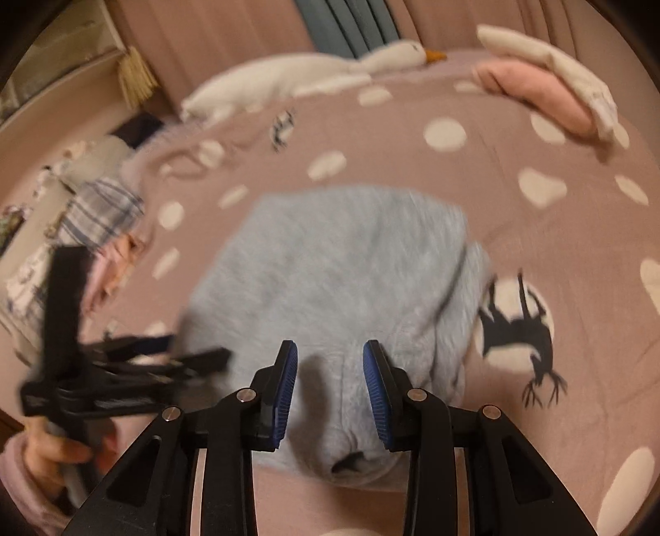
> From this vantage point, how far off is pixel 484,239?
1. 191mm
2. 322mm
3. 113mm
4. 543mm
1. 191mm
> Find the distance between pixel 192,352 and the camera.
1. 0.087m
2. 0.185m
2. 0.185m
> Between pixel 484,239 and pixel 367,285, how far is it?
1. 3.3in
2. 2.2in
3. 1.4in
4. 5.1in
4. 5.1in
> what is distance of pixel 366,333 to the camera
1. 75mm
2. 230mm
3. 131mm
3. 131mm
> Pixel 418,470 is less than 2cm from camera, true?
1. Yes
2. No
2. No
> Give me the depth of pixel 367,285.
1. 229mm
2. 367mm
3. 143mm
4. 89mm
3. 143mm
